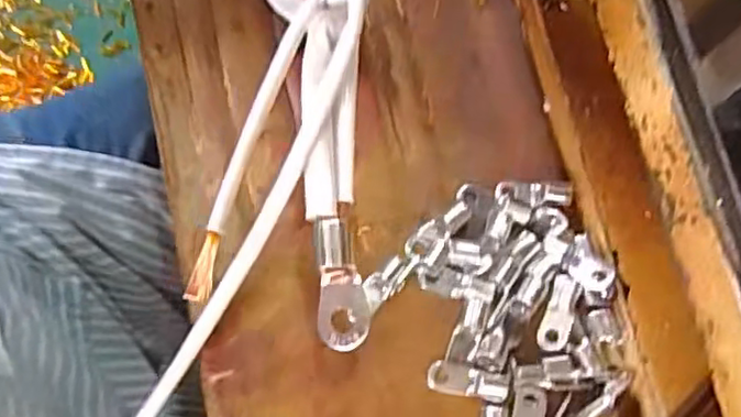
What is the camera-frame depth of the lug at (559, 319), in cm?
30.2
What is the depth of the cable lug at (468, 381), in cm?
29.6
